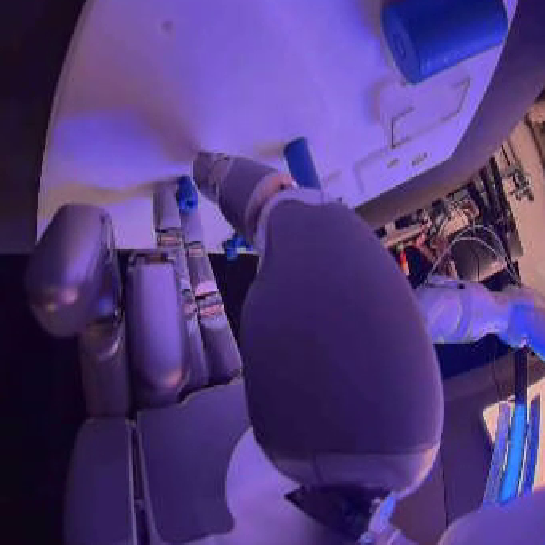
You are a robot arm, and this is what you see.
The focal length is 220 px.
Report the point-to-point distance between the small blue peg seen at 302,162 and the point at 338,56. 2.0 inches
